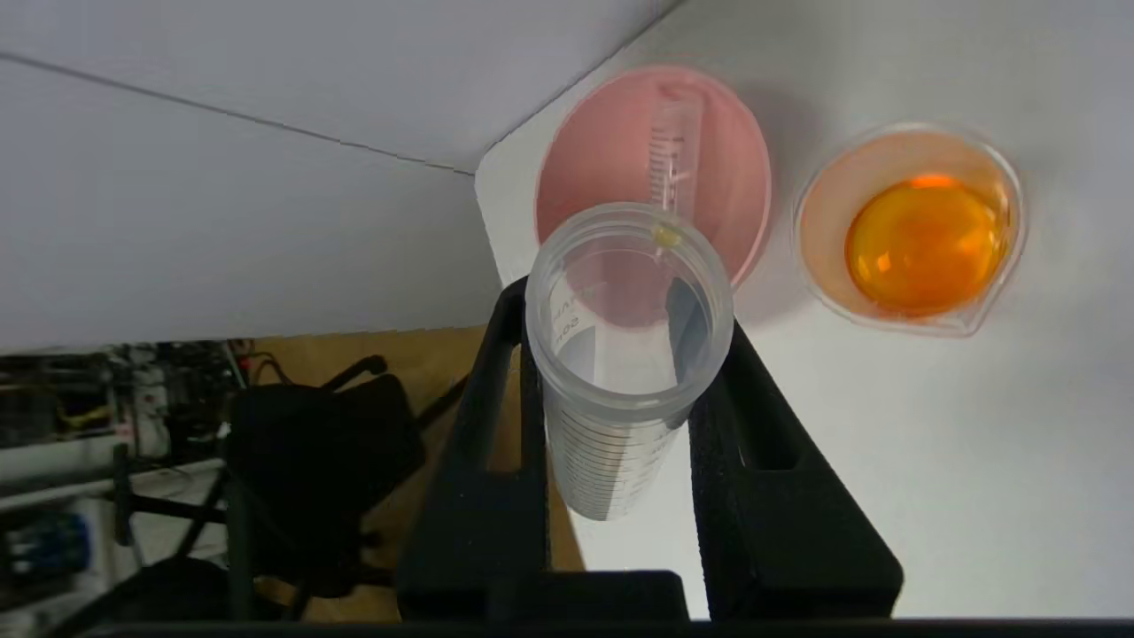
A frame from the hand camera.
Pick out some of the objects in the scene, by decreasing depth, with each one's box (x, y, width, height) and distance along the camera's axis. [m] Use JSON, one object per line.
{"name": "black office chair", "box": [50, 356, 417, 282], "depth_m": 1.004}
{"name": "pink bowl", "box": [535, 66, 236, 223], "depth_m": 0.373}
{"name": "clear graduated tube", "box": [649, 87, 55, 138], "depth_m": 0.326}
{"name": "glass beaker", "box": [793, 123, 233, 213], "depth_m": 0.294}

